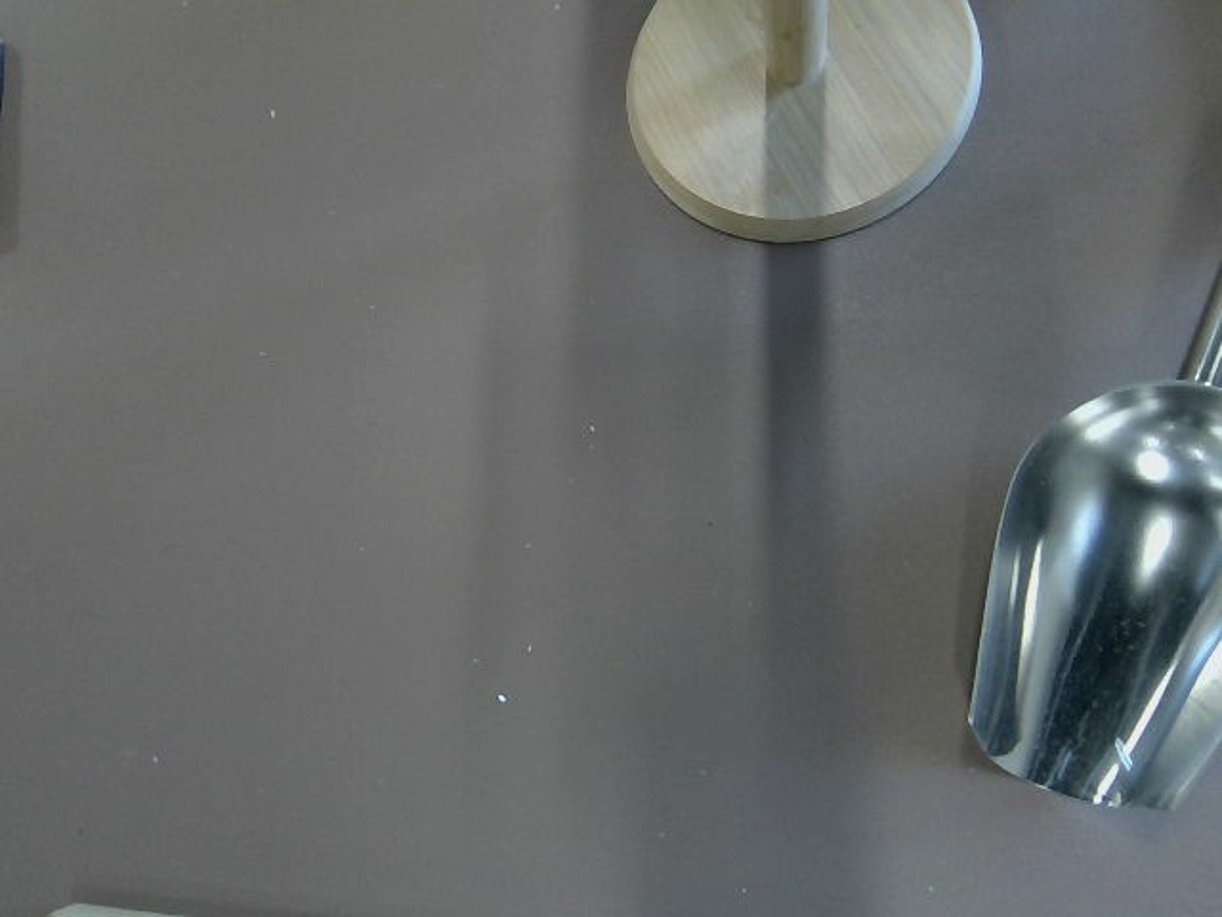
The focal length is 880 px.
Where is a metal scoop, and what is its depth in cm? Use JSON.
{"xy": [1096, 698], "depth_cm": 30.2}
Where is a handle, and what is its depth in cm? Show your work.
Position in the image: (787, 37)
Opposite edges: (768, 42), (825, 42)
Size in pixels = 825 - 768 = 57 px
Actual size ≈ 2.3 cm
Depth = focal length × actual size / size in pixels = 880 × 2.3 / 57 = 35.5 cm
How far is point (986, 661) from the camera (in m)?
0.307
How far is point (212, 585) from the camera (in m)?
0.408
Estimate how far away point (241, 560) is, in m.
0.407
